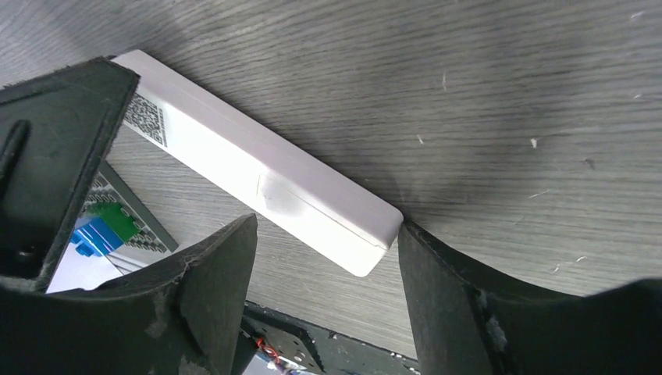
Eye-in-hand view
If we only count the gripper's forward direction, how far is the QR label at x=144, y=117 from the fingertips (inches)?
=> 1.7 in.
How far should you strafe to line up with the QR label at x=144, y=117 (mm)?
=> 85 mm left.
